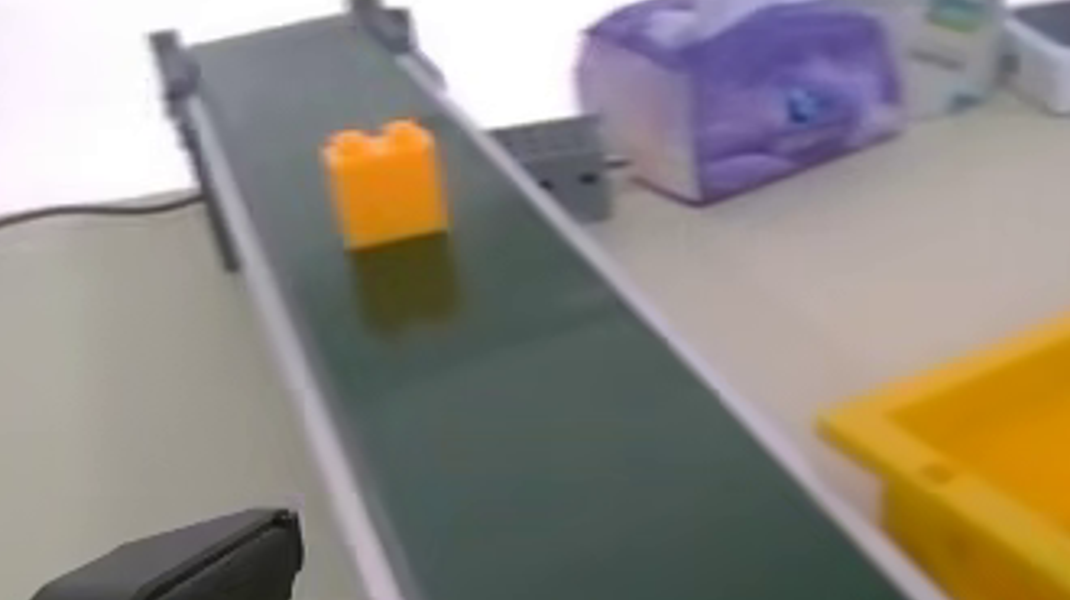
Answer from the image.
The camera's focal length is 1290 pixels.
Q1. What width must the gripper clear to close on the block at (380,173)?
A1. approx. 3.2 cm

